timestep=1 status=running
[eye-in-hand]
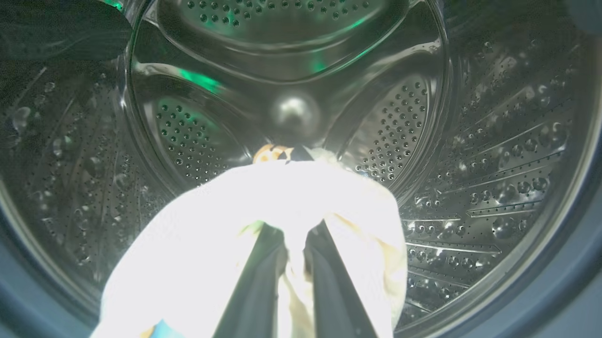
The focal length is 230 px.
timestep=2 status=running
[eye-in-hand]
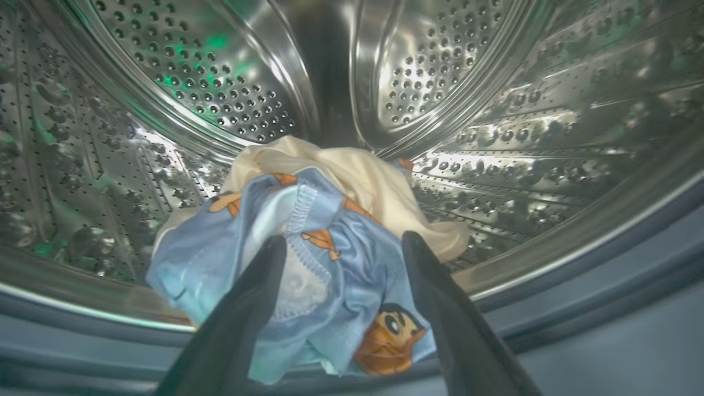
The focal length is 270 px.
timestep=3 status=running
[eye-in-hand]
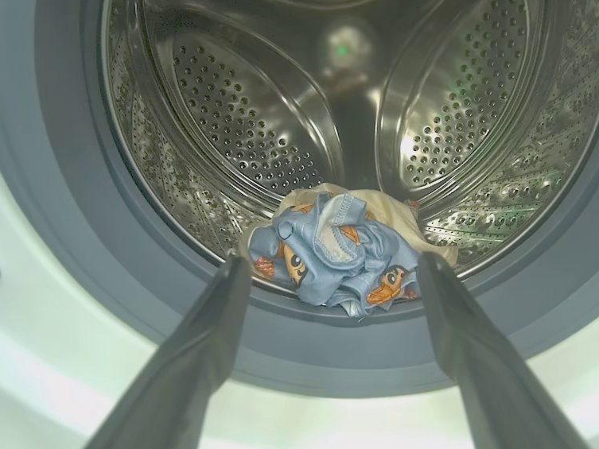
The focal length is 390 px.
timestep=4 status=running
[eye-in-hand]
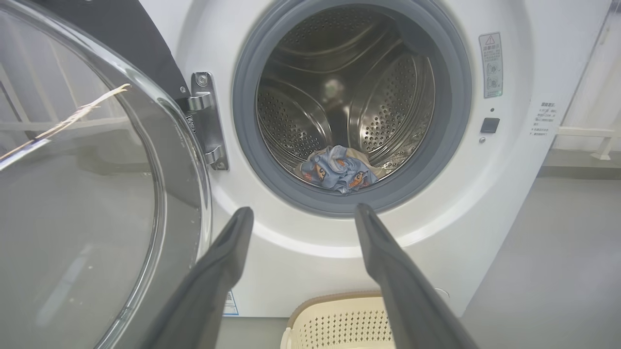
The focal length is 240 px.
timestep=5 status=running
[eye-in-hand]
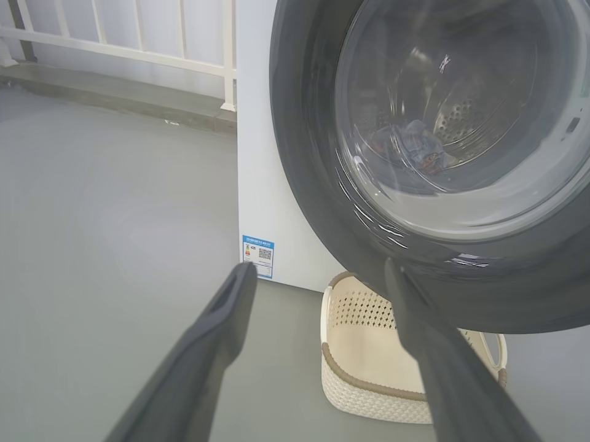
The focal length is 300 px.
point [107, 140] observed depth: 1220 millimeters
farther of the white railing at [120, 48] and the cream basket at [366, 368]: the white railing
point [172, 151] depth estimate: 1224 millimeters
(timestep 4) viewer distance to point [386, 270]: 71 millimeters
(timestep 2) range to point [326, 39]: 290 millimeters
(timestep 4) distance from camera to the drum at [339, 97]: 672 millimeters
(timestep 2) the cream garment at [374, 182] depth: 159 millimeters
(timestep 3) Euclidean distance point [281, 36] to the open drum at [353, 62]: 96 millimeters
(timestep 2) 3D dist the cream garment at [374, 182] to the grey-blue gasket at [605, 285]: 115 millimeters
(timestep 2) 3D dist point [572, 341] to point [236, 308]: 127 millimeters
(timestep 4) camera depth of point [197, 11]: 273 millimeters
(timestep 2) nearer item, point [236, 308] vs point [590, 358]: point [236, 308]
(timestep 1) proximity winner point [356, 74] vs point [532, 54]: point [532, 54]
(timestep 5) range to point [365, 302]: 603 millimeters
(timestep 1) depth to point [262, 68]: 350 millimeters
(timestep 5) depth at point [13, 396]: 473 millimeters
